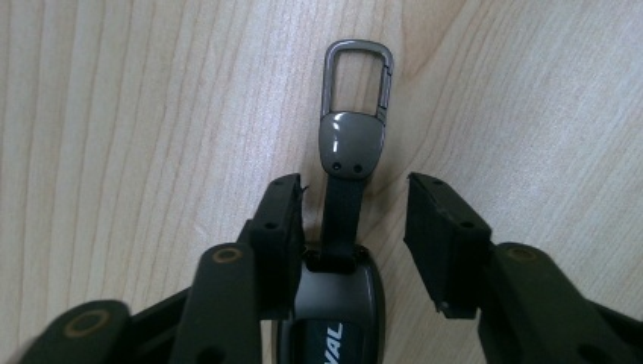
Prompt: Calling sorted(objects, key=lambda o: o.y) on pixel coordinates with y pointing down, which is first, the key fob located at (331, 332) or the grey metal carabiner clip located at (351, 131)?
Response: the grey metal carabiner clip

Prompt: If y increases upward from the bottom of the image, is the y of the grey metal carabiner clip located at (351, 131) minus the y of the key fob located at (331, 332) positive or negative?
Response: positive

